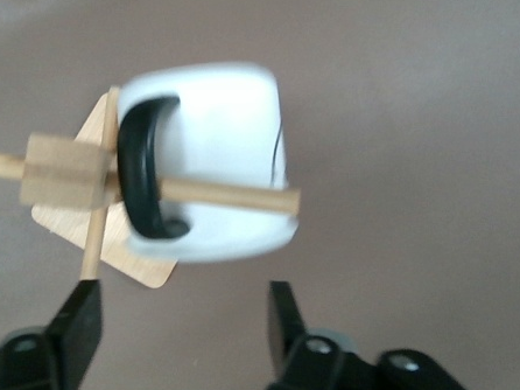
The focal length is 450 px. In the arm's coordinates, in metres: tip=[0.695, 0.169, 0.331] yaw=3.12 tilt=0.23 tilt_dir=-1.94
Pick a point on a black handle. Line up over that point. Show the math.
Black handle: at (136, 175)
Spot straight below the gripper: (180, 243)
Gap right in the image ≈ -0.017 m
Gap up in the image ≈ 0.052 m
Image right, in the arm's axes = (cos(yaw), sin(yaw)) = (cos(3.12), sin(3.12)) = (-1.000, 0.022)
Image up, in the arm's axes = (-sin(yaw), cos(yaw)) = (-0.022, -1.000)
Move = gap right · image right + gap up · image up = -0.017 · (-1.000, 0.022) + 0.052 · (-0.022, -1.000) = (0.016, -0.052) m
Goal = tip + move = (0.695, 0.169) + (0.016, -0.052) = (0.711, 0.117) m
Distance to move = √(0.016² + (-0.052)²) = 0.054 m
Lined up to begin with (within 0.02 m)? 0.054 ≥ 0.02, so no
